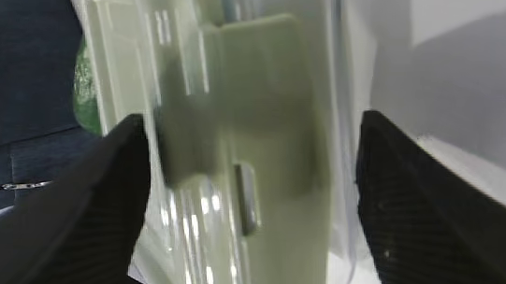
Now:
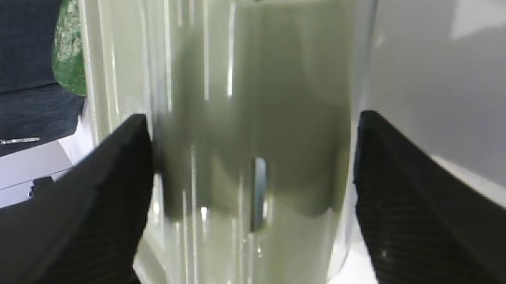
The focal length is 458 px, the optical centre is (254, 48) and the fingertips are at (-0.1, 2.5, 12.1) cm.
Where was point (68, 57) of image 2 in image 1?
[87, 100]
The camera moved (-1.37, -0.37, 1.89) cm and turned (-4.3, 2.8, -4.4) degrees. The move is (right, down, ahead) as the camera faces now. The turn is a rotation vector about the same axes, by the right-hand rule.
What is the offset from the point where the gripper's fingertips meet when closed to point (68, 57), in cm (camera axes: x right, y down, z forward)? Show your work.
In image 1: (87, 100)
Lens distortion: small
With the camera's turn undone = (87, 100) rotated by (4.3, -2.8, 4.4) degrees = (60, 52)
Disparity in x = 60 - 68 = -8 px, too small to triangulate
Depth ≈ 29.1 cm
Right of the camera = (x - centre x) * depth / focal length = (68 - 254) * 29.1 / 458 = -11.8 cm
Down from the camera = (y - centre y) * depth / focal length = (57 - 48) * 29.1 / 458 = 0.6 cm
From the fingertips = (right, down, depth) - fingertips = (-11.8, 0.6, 29.1) - (-0.1, 2.5, 12.1) = (-11.7, -1.9, 17.0) cm
Between the fingers? no
